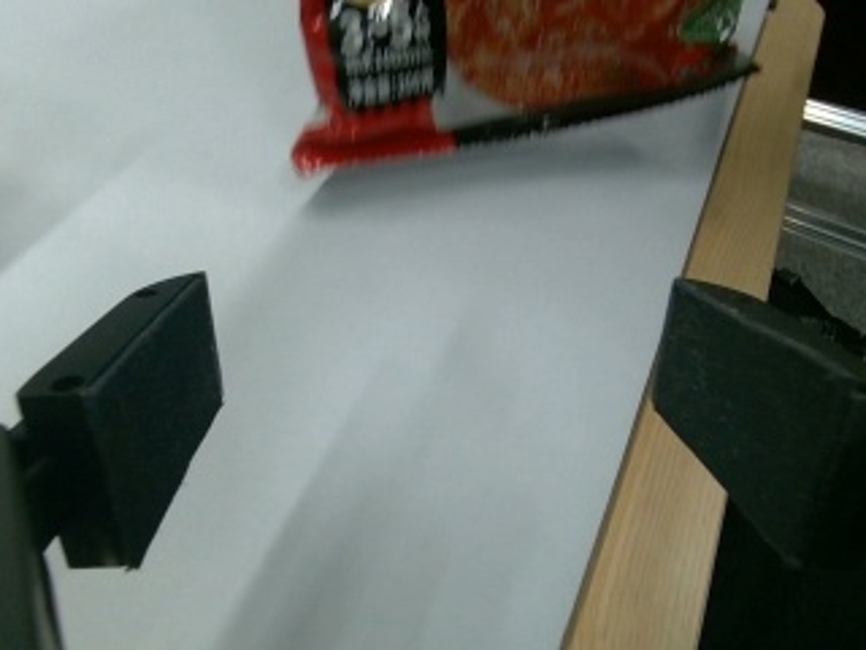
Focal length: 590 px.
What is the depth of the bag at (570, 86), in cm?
20.1
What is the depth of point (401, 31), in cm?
17.3
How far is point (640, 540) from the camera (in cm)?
14.1
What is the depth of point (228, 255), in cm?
18.6
